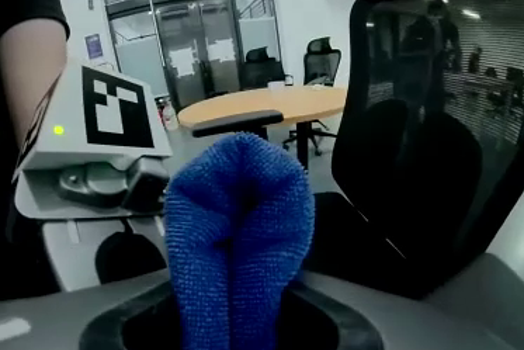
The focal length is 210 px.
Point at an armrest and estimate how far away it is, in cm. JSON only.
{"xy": [240, 122], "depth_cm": 53.4}
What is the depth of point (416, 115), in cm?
31.1
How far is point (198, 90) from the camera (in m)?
4.463
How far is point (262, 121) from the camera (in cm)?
53.8
